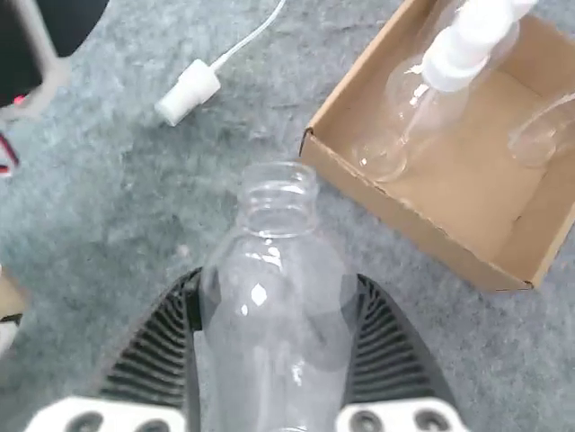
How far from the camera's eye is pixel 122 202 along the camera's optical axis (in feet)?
0.881

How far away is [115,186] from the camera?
271 mm

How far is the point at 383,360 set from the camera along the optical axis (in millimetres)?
95

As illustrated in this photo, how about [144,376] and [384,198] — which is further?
[384,198]

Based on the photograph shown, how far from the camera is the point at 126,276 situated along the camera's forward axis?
256mm

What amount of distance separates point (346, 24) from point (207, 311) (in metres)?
0.282

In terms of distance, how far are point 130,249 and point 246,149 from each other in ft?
0.337

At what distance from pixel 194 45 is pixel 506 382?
1.051 ft

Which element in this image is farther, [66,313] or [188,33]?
[188,33]

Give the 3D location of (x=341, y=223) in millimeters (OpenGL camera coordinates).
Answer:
(32, -5, -282)

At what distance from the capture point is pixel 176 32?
309mm

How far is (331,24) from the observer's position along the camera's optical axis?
0.322m

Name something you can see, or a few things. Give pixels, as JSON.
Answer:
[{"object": "clear bottle", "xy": [274, 288]}]

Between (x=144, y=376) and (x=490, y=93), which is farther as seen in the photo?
(x=490, y=93)

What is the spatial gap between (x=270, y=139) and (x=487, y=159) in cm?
16.1

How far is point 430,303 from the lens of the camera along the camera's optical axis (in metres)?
0.270

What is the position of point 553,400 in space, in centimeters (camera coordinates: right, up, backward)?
(16.8, -11.9, -26.3)

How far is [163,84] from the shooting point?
0.296 meters
